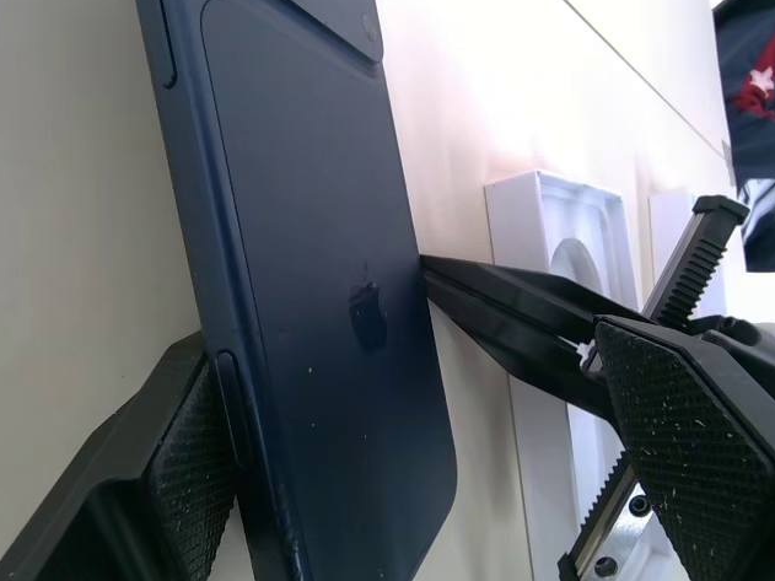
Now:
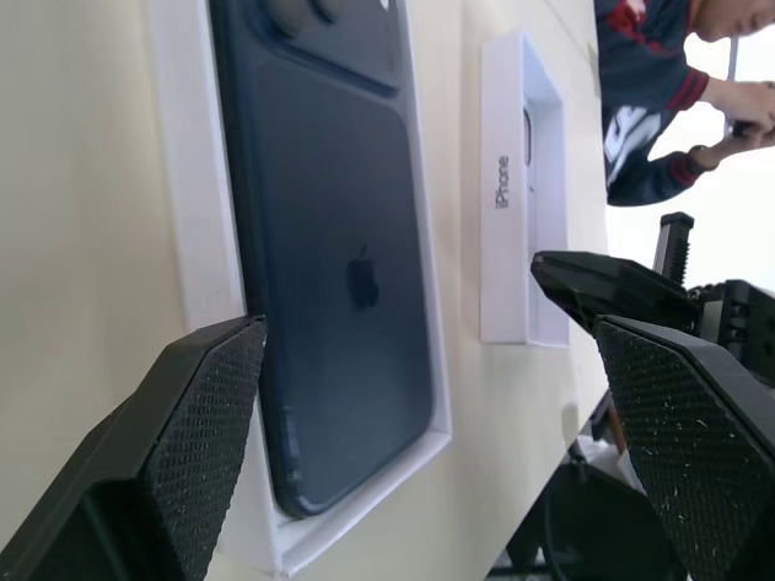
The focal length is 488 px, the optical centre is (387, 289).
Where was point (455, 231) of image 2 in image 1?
hidden
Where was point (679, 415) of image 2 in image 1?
on the gripper
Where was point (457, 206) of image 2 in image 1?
hidden
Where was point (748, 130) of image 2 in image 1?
out of view
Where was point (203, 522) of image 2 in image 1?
on the gripper
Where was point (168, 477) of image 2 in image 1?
on the gripper
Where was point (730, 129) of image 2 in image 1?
out of view
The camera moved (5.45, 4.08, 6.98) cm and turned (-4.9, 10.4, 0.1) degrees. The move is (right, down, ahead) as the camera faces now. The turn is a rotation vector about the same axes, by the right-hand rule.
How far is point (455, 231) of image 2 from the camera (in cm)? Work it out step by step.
Same point in image 1: hidden, so can't triangulate
Depth ≈ 26.1 cm
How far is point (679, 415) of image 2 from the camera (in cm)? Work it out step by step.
Same point in image 1: it moves with the camera, so can't triangulate
Depth ≈ 7.2 cm
